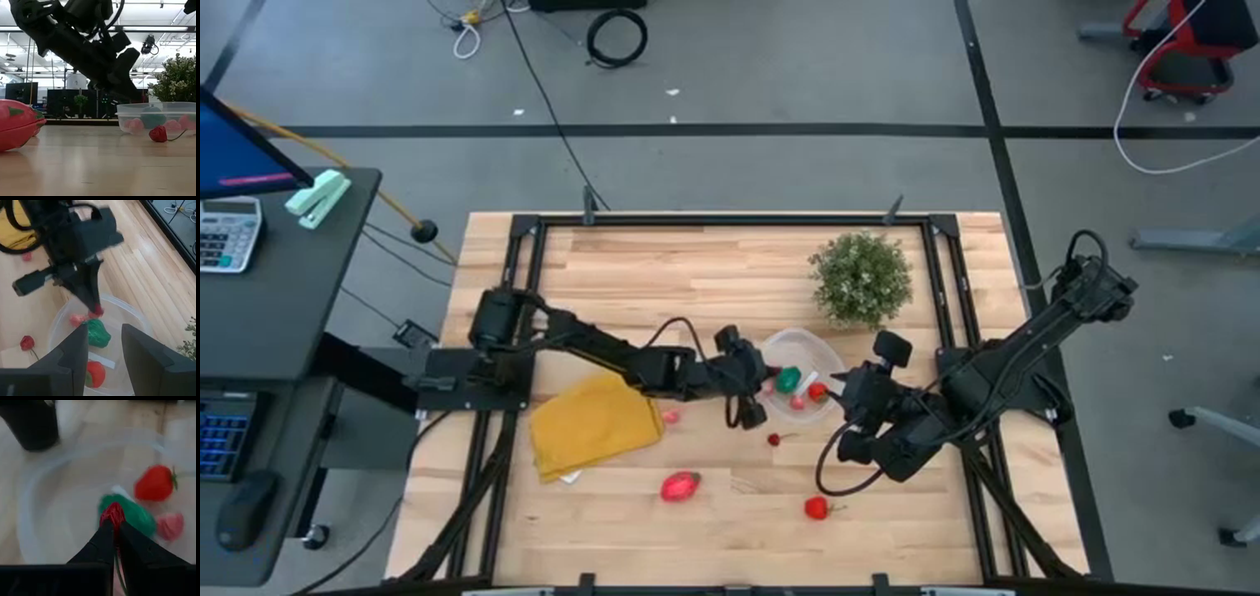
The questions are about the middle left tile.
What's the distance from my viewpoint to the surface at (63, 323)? 0.341 meters.
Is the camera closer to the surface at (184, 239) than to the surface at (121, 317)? No.
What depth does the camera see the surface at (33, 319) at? 0.328 meters.
